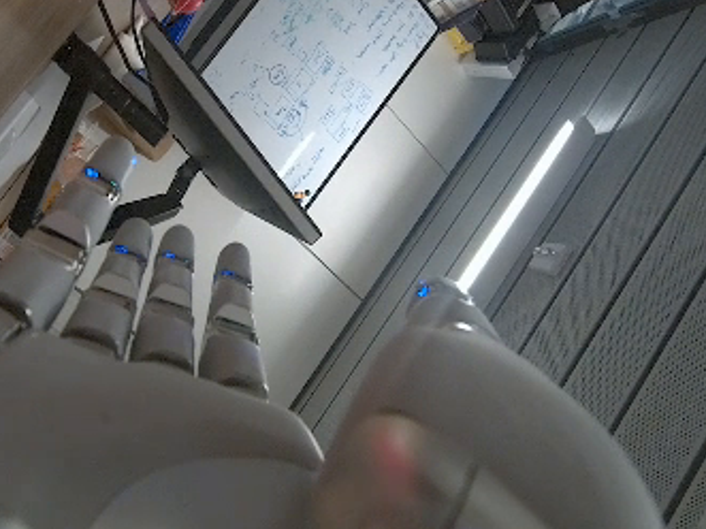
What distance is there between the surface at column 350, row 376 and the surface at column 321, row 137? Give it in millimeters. 1093 mm
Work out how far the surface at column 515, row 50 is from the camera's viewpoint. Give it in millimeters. 2573 mm
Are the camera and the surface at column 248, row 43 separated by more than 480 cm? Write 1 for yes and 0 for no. 0
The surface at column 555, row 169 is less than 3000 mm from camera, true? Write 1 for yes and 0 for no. 1
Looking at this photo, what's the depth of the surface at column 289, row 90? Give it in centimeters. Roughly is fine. 214 cm
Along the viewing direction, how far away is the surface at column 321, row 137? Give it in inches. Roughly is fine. 89 in
